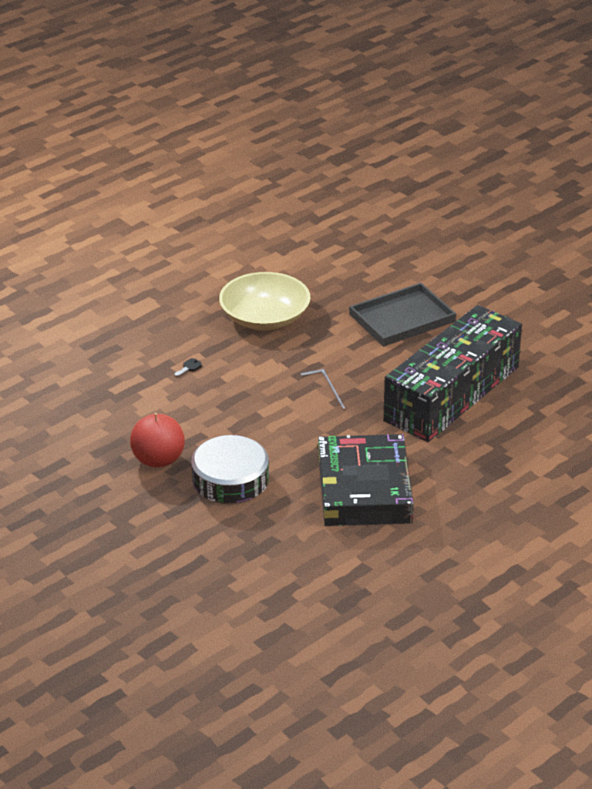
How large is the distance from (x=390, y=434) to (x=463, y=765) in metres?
0.500

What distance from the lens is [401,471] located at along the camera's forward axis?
203.0cm

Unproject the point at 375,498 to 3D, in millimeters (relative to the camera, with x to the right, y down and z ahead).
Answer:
(85, 111, 1994)

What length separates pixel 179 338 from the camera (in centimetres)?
228.1

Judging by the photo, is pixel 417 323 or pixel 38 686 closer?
pixel 38 686

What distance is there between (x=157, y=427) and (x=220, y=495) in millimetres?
106

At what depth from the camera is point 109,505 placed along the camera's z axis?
2030 mm

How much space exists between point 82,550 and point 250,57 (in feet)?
3.770

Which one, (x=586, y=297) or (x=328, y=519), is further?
(x=586, y=297)

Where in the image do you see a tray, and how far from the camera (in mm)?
(402, 314), 2314 mm

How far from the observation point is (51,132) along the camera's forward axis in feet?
8.839

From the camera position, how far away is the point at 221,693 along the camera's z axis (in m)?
1.806

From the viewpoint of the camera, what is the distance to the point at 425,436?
6.928 ft

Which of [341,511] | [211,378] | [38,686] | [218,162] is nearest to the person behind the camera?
[38,686]

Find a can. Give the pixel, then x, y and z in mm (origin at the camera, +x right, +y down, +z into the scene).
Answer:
[230, 469], at (-72, 82, 2024)

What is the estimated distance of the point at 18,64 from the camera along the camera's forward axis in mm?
2864

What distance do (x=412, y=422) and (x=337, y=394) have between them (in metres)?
0.112

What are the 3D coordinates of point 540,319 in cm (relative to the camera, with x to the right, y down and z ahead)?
(30.4, -9.3, 231.0)

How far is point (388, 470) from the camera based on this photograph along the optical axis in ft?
6.663
